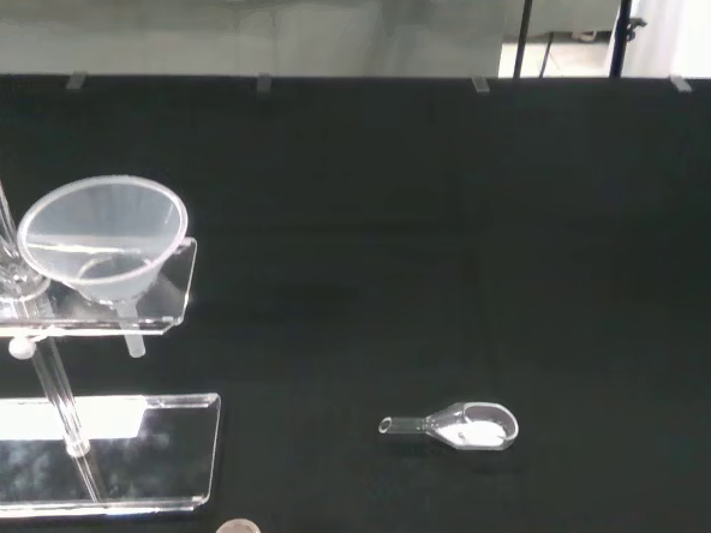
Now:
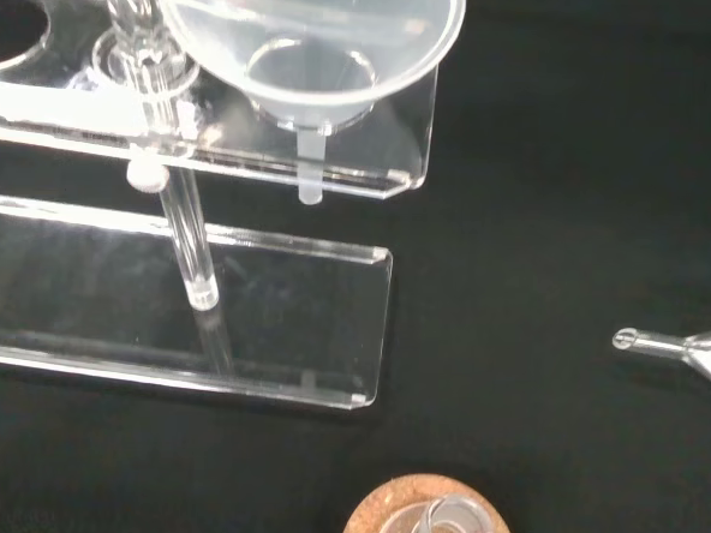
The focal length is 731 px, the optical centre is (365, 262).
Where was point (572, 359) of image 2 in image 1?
[352, 448]
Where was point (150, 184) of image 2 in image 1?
[23, 351]
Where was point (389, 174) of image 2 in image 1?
[163, 319]
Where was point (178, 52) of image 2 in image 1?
[37, 274]
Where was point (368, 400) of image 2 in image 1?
[203, 498]
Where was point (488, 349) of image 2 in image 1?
[292, 451]
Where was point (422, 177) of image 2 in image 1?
[181, 316]
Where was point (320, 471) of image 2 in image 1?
out of view
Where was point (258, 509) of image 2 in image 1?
out of view
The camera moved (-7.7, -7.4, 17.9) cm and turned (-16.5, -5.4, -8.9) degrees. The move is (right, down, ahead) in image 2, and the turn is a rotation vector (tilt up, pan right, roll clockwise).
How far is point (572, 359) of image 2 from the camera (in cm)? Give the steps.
In image 1: (352, 448)
Lens distortion: small
Without the rotation = (352, 448) rotated by (16.5, 5.4, 8.9) degrees = (409, 236)
Parallax in x = 409 - 572 = -163 px
Pixels from centre = 409 - 365 = 44 px
Depth = (focal length * move right - pixels from centre * move ahead) / parallax = (731 * (-7.7) - 44 * 17.9) / (-163) = (-5628.7 - 787.6) / (-163) = -6416.3 / (-163) = 39.4 cm
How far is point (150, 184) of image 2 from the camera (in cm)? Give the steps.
In image 1: (23, 351)
Lens distortion: small
Without the rotation = (23, 351) rotated by (16.5, 5.4, 8.9) degrees = (106, 92)
Parallax in y = 92 - 184 = -92 px
Pixels from centre = 92 - 262 = -170 px
Depth = (focal length * move down - pixels from centre * move ahead) / parallax = (731 * (-7.4) - (-170) * 17.9) / (-92) = (-5409.4 - (-3043)) / (-92) = -2366.4 / (-92) = 25.7 cm
